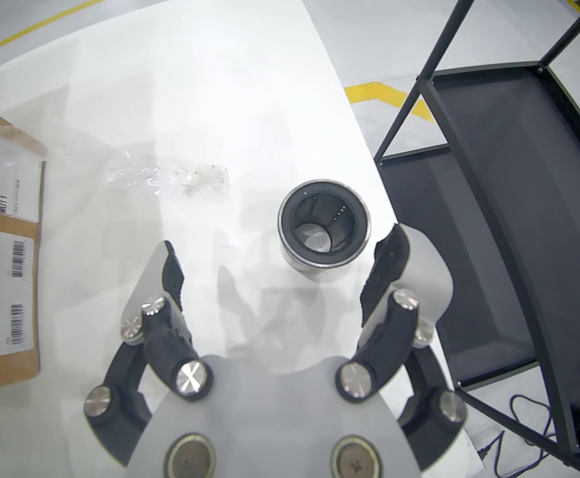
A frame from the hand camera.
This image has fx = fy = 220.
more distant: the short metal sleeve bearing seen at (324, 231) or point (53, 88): point (53, 88)
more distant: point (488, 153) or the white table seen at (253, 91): point (488, 153)
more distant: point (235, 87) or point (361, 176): point (235, 87)
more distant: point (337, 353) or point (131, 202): point (131, 202)
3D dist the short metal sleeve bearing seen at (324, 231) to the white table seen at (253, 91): 6.6 in
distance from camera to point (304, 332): 6.7 in
